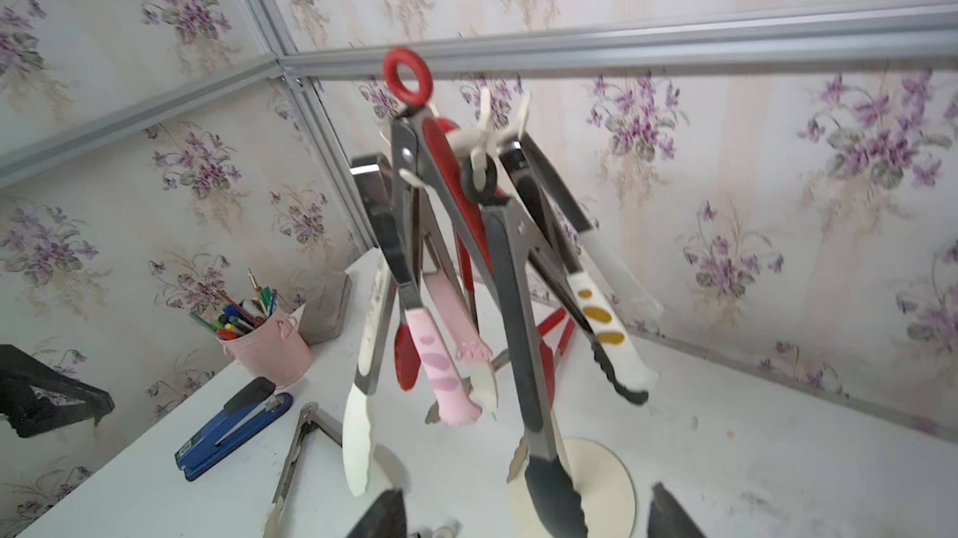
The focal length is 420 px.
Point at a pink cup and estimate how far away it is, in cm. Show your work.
Location: (273, 350)
Opposite edges: (255, 327), (286, 385)
Size in pixels = √((286 - 255)² + (385 - 327)²) = 66 px
Real size ≈ 10.9 cm
Distance = focal length × real size / size in pixels = 420 × 10.9 / 66 = 69.4 cm
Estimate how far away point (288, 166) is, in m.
0.830
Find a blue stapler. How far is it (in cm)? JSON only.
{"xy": [248, 415], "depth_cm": 62.7}
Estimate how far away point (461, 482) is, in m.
0.515
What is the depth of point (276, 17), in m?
0.727
